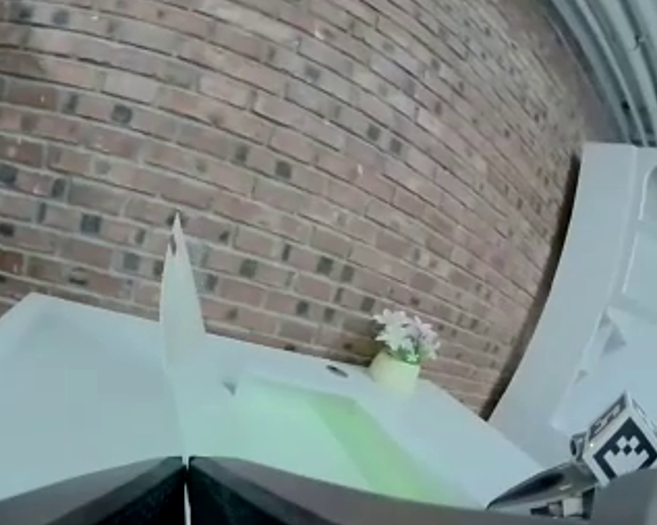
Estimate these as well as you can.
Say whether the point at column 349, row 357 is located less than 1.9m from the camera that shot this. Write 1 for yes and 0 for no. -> 1
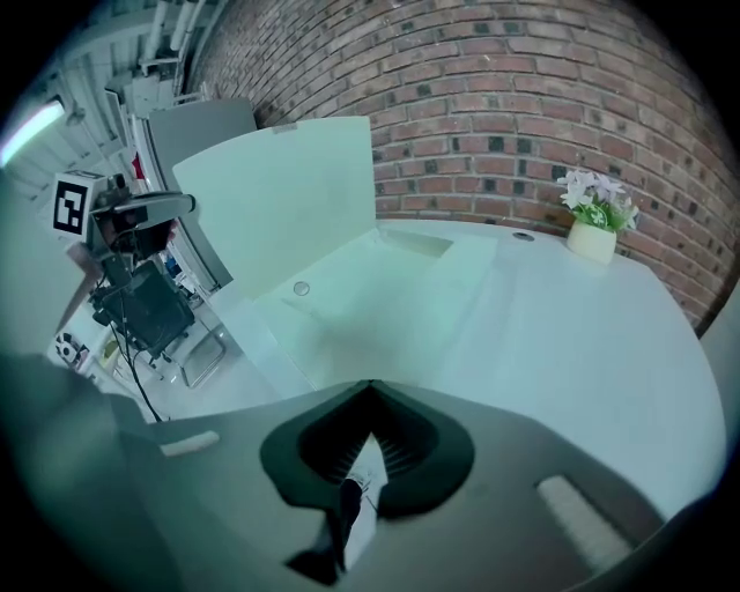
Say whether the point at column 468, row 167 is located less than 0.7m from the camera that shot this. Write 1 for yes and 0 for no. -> 1
